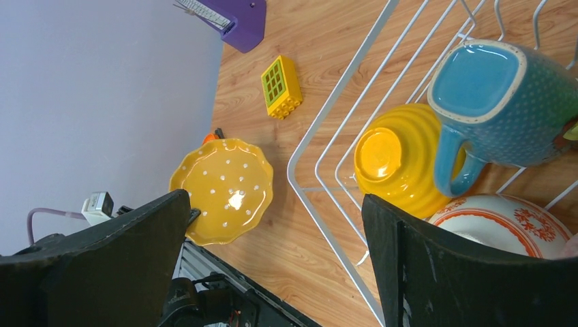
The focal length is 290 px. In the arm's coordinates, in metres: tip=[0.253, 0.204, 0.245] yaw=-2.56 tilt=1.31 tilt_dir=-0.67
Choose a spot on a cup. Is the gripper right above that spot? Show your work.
Cup: pixel (501, 102)
Where the gripper would land: (461, 219)
Error right in the image ~ 0.080 m
Error up in the image ~ 0.053 m
Image right, in the arm's axes = (cos(yaw), sin(yaw)) = (cos(-2.56), sin(-2.56)) = (-0.836, -0.549)
Image up, in the arm's axes = (-sin(yaw), cos(yaw)) = (0.549, -0.836)
Move = error right * image right + error up * image up = 0.080 * (-0.836, -0.549) + 0.053 * (0.549, -0.836) = (-0.038, -0.088) m
Target = tip + move = (0.253, 0.204) + (-0.038, -0.088) = (0.215, 0.116) m
Distance to move = sqrt((-0.038)**2 + (-0.088)**2) = 0.096 m
Lined up (within 0.02 m)? 0.096 >= 0.02, so no
